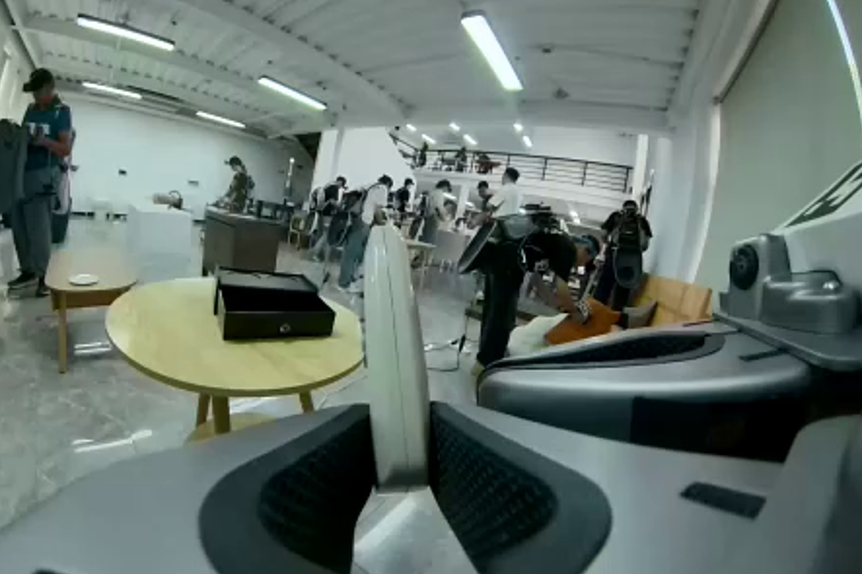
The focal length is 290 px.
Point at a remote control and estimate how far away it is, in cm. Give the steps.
Pixel: (395, 353)
Opposite edges: (367, 360), (425, 354)
Span in the image = √((425 − 367)² + (360 − 354)²) = 58 px
True span ≈ 2.2 cm
Depth = focal length × true span / span in the image = 290 × 2.2 / 58 = 11.0 cm
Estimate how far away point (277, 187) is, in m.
5.322
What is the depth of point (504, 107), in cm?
381.1
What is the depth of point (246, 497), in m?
0.052
